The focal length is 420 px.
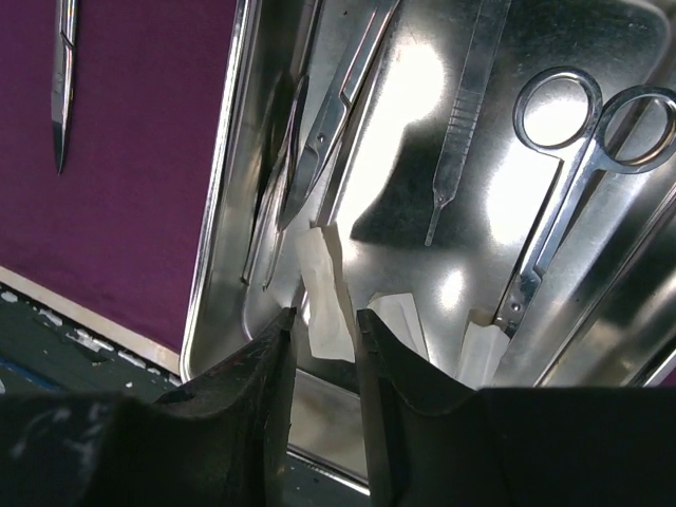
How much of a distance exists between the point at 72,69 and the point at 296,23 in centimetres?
11.0

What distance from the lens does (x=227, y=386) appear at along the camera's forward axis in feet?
0.261

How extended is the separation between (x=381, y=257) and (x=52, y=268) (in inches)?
7.67

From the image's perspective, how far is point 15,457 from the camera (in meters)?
0.030

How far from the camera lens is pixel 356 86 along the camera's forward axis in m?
0.156

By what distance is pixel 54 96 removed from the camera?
193mm

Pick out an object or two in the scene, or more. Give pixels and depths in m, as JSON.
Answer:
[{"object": "scalpel handle", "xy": [465, 95], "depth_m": 0.147}]

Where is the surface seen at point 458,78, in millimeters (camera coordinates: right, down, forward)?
(43, -63, 146)

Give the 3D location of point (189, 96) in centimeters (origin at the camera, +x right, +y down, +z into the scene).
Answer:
(-6.4, -6.9, 17.6)

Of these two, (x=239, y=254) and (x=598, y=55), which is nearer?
(x=598, y=55)

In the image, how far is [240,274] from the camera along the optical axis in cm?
19.7

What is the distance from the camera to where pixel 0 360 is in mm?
290

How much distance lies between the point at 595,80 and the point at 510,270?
73 mm

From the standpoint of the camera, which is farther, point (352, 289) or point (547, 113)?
point (352, 289)

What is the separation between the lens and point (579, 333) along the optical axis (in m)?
0.170

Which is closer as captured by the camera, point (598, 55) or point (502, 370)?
point (598, 55)

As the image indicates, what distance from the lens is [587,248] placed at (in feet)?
0.516

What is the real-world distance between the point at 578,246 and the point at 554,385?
0.064 meters
